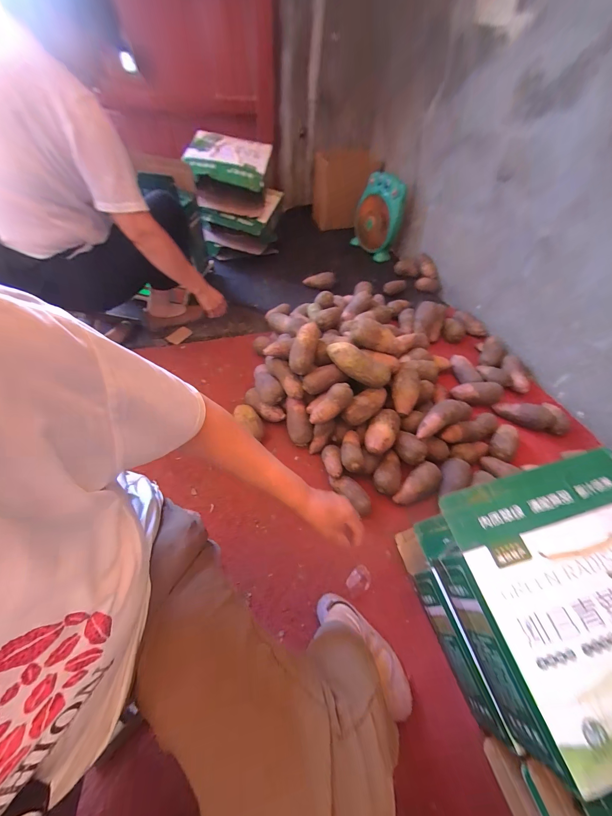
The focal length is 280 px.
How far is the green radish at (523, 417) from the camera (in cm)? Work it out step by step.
Edges: (493, 406), (554, 423)
Actual size ≈ 21.5 cm
Size in the image = √((554 - 493)² + (423 - 406)²) = 63 px
Depth = focal length × actual size / size in the image = 280 × 21.5 / 63 = 95.6 cm
